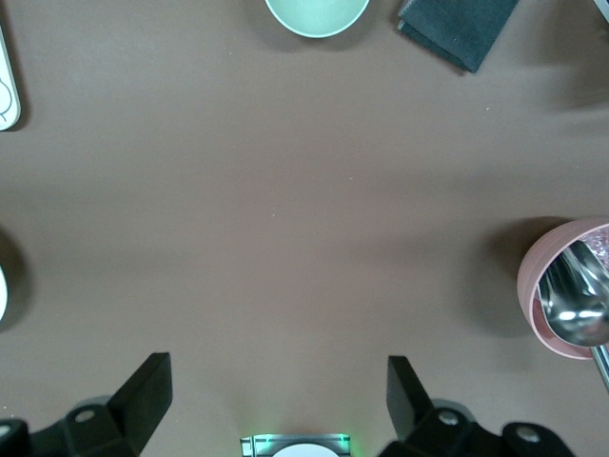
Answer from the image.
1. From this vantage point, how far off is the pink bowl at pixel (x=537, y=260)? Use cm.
Depth: 47.1 centimetres.
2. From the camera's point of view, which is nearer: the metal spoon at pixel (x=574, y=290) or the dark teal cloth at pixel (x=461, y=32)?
The dark teal cloth is the nearer one.
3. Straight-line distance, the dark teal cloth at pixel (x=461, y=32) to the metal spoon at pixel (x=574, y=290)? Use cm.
approx 37.2 centimetres
